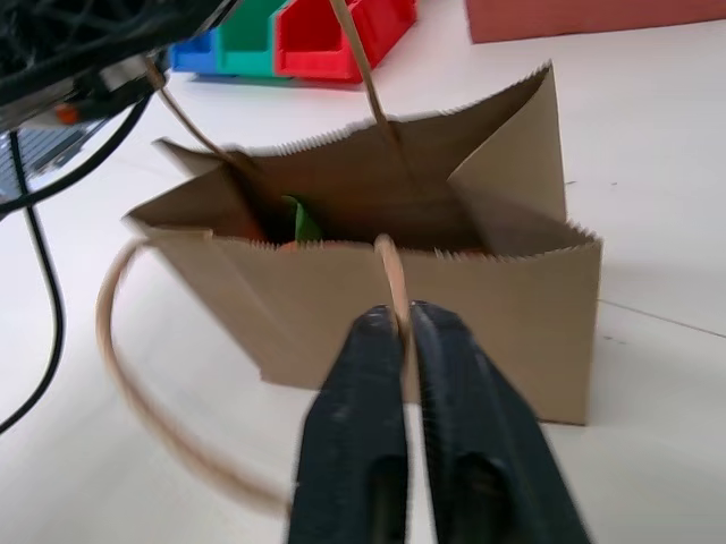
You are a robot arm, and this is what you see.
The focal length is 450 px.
Input: How far is the spot at (390, 132) from me, looking through this camera?
Output: 0.194 meters
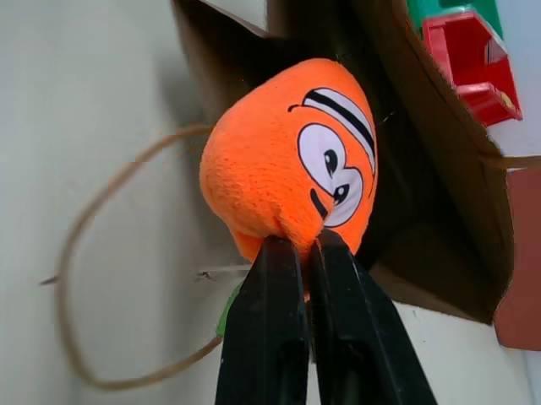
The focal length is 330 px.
Input: How far is the spot at (363, 278) from me, looking through this camera?
Output: 0.072 meters
